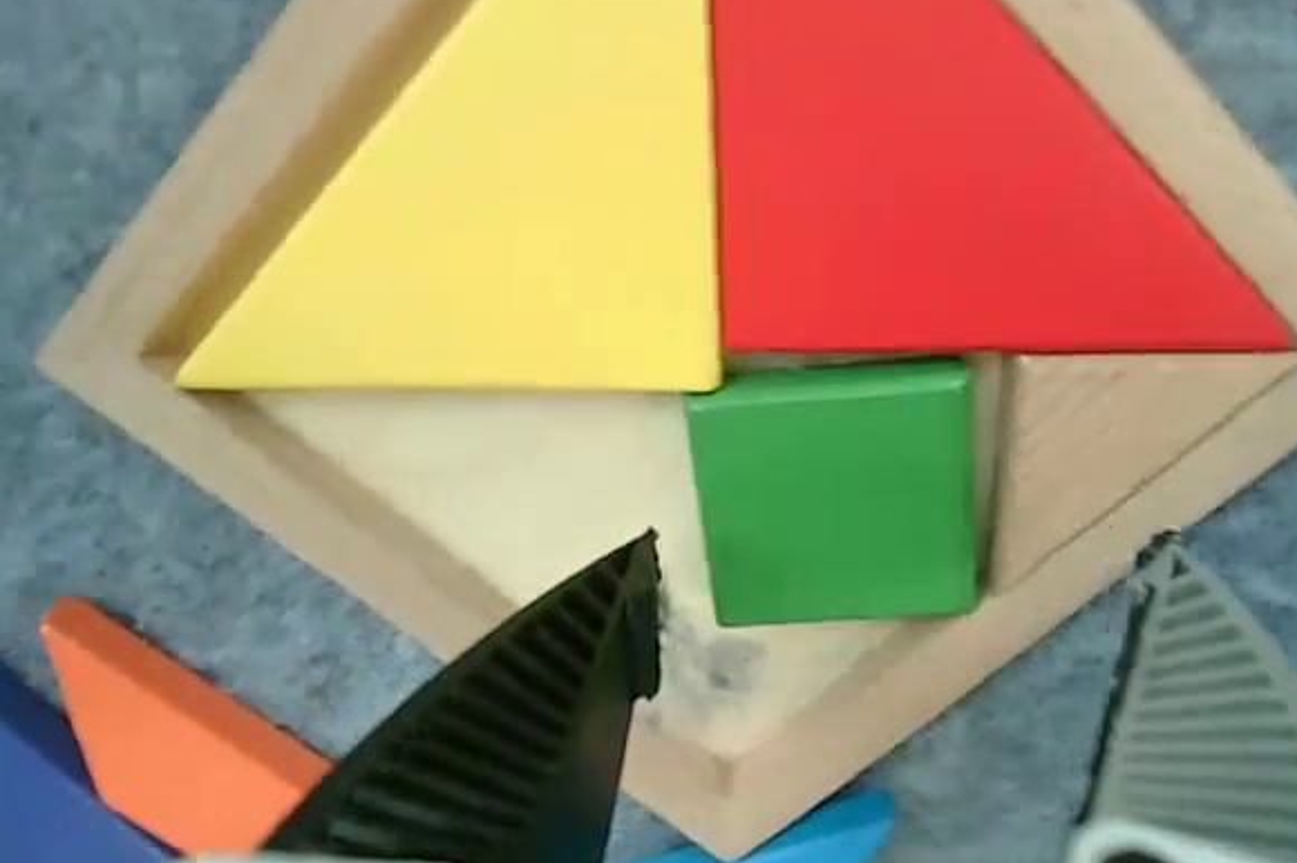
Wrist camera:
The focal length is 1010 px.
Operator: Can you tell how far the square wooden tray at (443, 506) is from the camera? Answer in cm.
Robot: 13.6
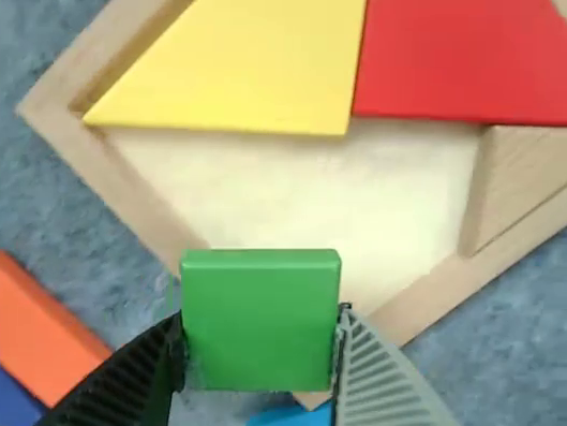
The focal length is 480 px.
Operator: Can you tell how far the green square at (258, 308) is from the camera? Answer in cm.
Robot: 11.4
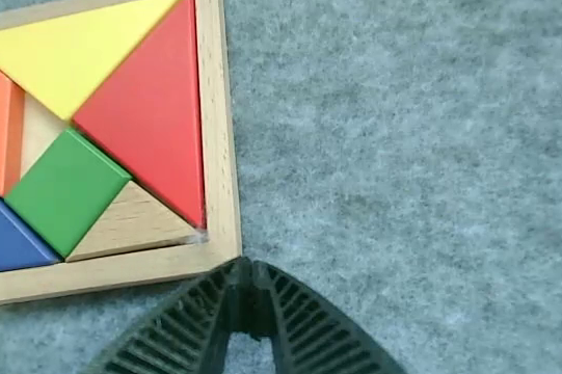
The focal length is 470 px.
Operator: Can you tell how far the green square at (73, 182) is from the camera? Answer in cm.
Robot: 16.1
